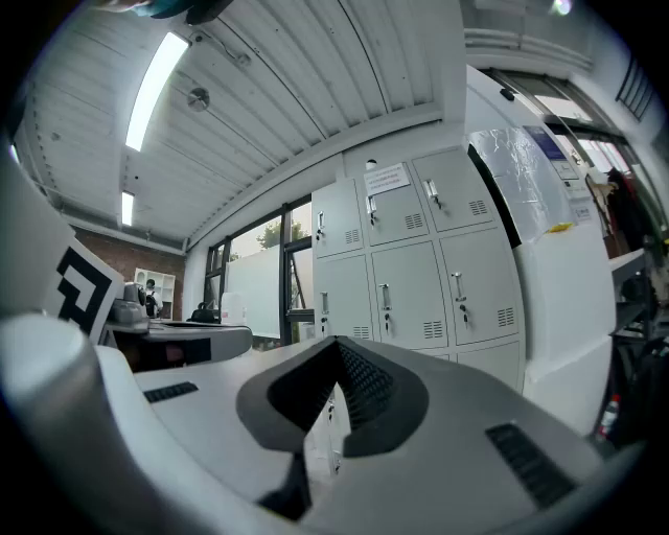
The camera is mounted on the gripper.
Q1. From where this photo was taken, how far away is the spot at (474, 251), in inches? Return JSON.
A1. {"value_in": 19.7}

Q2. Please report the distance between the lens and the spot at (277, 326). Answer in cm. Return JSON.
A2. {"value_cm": 191.6}

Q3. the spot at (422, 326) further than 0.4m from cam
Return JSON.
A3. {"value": true}

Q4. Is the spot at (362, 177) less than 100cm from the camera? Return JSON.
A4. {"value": true}

